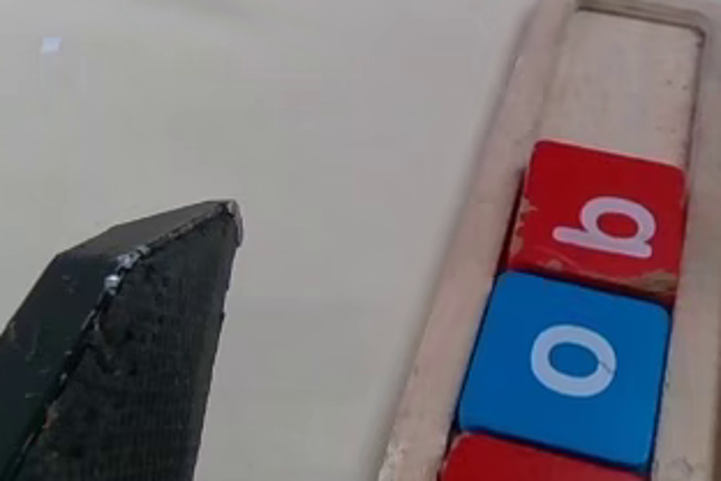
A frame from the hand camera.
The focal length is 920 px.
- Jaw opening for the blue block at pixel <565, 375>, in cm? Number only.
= 3.0
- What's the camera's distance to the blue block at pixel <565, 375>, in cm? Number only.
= 14.7
